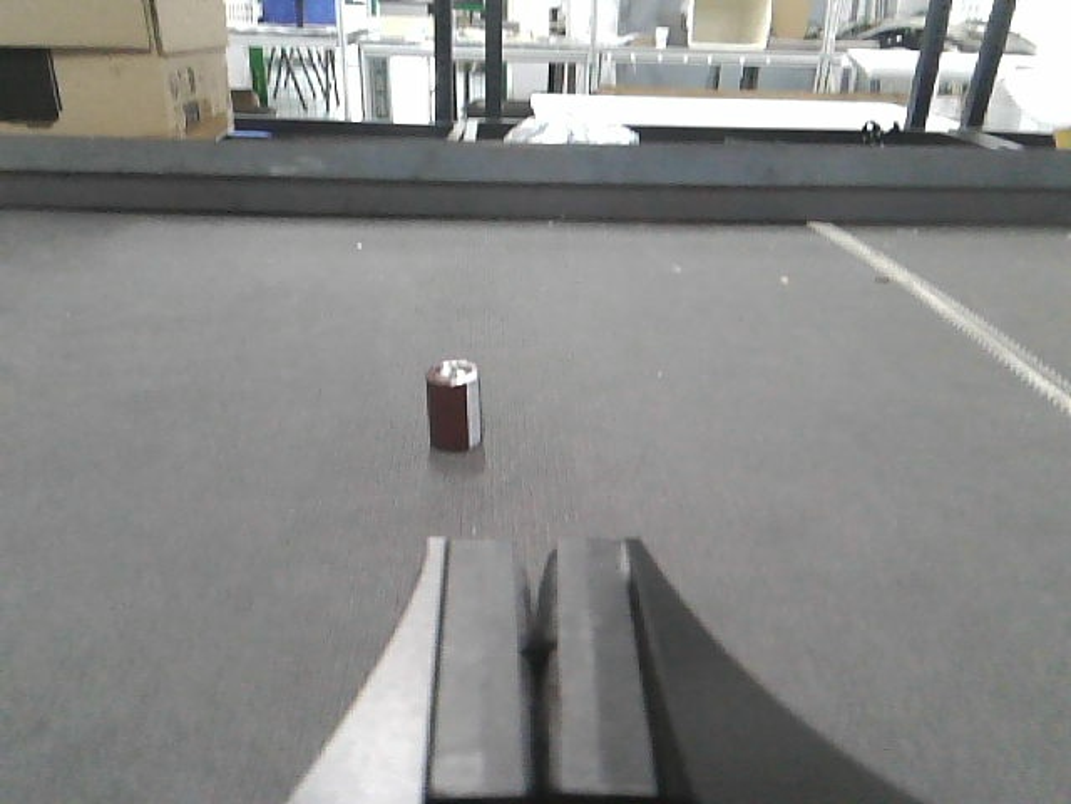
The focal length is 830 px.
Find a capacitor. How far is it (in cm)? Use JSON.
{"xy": [454, 407], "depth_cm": 45.8}
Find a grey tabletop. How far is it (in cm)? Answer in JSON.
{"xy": [203, 505], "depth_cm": 43.4}
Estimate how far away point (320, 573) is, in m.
0.38
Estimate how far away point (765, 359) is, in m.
0.60
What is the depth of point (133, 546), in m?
0.40
